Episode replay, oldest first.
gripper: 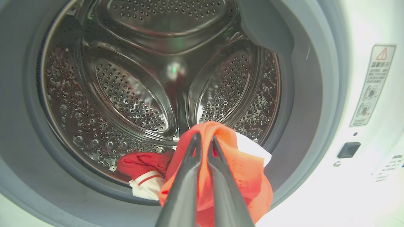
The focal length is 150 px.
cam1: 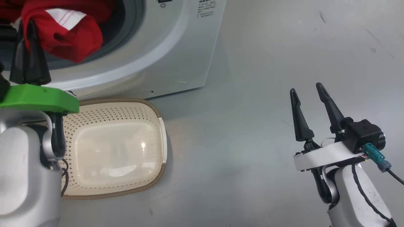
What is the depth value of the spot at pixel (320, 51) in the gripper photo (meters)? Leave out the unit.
0.122

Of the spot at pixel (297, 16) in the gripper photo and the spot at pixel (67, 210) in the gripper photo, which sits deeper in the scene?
spot at pixel (67, 210) in the gripper photo

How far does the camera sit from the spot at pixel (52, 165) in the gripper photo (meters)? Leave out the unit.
0.179

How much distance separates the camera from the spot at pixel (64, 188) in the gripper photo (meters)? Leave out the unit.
0.175

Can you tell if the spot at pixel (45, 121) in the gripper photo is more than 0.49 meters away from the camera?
no

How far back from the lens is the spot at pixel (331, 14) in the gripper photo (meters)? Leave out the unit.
0.109

